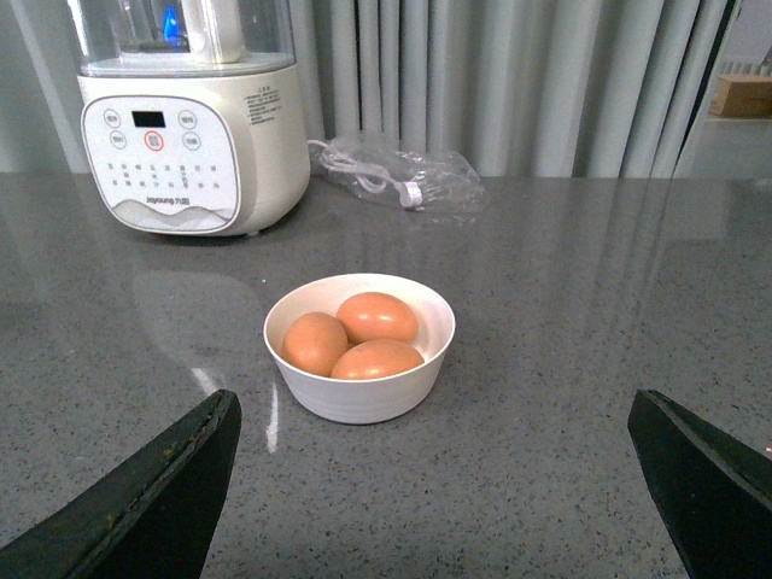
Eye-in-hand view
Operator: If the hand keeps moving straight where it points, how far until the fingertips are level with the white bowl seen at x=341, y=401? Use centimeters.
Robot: 12.9 cm
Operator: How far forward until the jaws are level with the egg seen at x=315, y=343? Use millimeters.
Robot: 166 mm
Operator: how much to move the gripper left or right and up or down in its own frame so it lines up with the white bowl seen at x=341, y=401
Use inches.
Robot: 1.3 in to the left, 4.6 in down
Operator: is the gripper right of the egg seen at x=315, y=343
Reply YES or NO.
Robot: YES
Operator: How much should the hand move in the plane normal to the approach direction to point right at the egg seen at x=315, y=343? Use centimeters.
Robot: 5.3 cm to the left, 10.4 cm down
